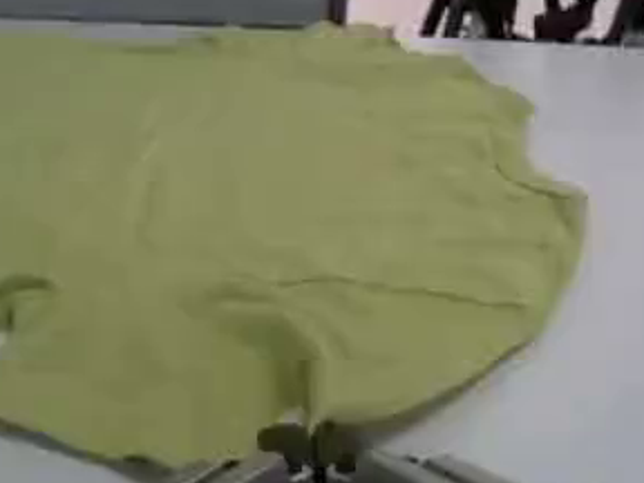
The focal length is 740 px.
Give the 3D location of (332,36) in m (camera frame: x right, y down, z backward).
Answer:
(0.008, -0.177, -0.658)

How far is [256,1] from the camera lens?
1.104 meters

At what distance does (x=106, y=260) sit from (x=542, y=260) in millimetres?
195

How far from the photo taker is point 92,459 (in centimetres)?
22.7

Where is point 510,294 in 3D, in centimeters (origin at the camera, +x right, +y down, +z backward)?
(7.7, 2.2, -30.6)

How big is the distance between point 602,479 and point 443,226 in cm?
16.2

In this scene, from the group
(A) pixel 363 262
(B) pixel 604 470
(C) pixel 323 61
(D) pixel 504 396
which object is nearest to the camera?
(B) pixel 604 470

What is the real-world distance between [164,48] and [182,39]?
0.103 feet

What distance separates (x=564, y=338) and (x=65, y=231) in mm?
232

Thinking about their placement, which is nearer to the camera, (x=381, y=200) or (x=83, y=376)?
(x=83, y=376)

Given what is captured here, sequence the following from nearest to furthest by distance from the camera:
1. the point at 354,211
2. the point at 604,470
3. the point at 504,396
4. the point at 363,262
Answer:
the point at 604,470 → the point at 504,396 → the point at 363,262 → the point at 354,211

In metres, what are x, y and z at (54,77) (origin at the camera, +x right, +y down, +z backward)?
(-0.208, -0.127, -0.574)

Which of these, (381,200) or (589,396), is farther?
(381,200)

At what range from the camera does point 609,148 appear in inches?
17.63

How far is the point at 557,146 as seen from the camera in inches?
17.78

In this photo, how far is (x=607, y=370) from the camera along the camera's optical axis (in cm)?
26.5

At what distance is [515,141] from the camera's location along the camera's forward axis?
44.7 cm

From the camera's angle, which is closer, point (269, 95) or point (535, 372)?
point (535, 372)

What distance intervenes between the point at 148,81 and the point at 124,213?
219 mm

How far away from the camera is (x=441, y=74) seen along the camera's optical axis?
1.854 ft

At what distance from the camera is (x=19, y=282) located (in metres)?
0.314

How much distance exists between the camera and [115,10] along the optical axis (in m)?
1.101

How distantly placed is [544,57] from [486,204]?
11.53 inches
